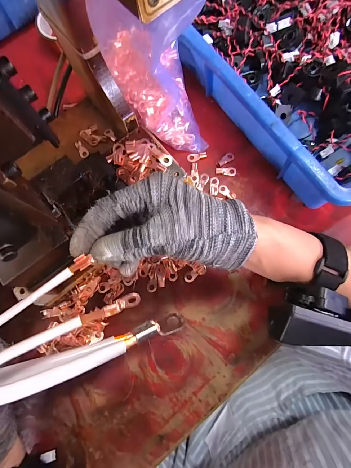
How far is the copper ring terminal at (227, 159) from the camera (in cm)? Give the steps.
Endpoints: (217, 164), (234, 155)
Actual size ≈ 2.4 cm
Size in pixels = √((234 − 217)² + (164 − 155)²) = 19 px
Focal length ≈ 260 px
Depth = focal length × actual size / size in pixels = 260 × 2.4 / 19 = 32.8 cm
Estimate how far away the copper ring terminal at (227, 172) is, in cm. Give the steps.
Endpoints: (215, 172), (236, 172)
Actual size ≈ 2.7 cm
Size in pixels = 236 − 215 = 21 px
Depth = focal length × actual size / size in pixels = 260 × 2.7 / 21 = 33.4 cm
